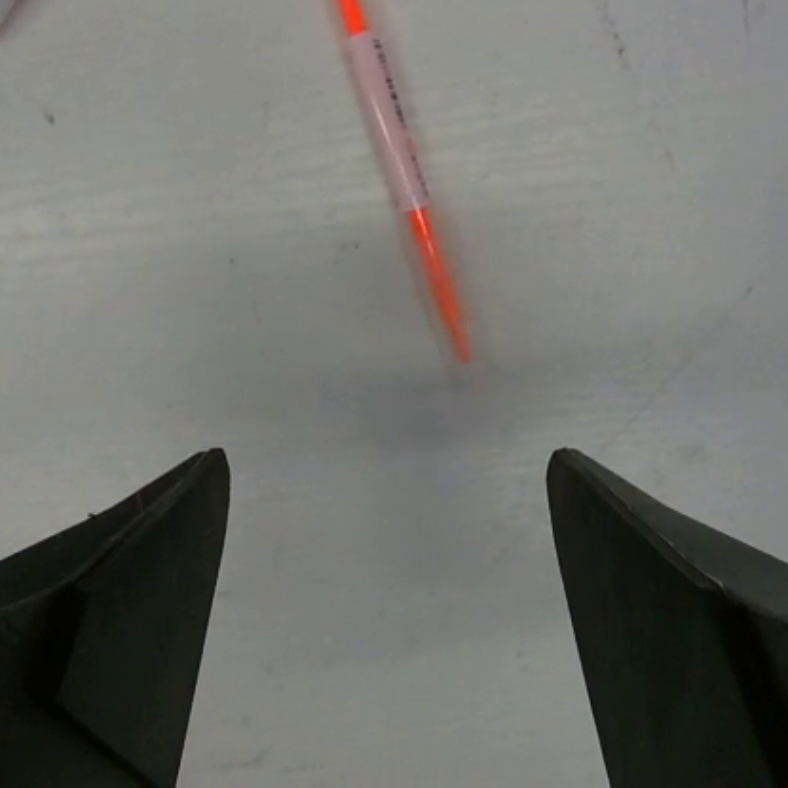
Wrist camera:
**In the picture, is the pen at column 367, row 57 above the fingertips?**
yes

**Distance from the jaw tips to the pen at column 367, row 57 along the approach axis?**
10.5 centimetres

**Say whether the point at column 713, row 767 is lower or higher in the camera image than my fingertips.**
lower

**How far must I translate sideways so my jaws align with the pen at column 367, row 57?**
left: 0.6 centimetres

